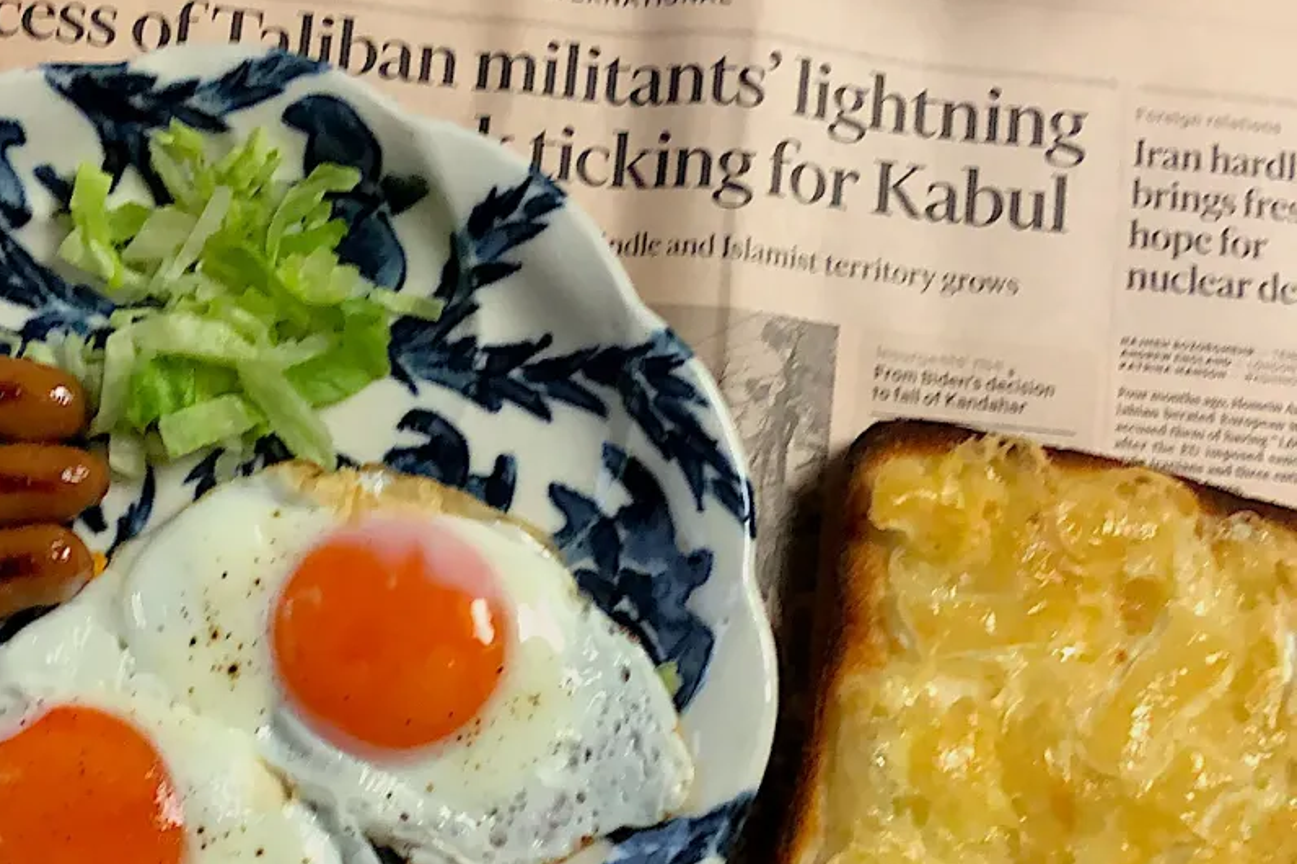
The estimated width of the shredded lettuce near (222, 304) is 6.9 cm.
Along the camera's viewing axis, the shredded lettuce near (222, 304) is 40.0 cm out.
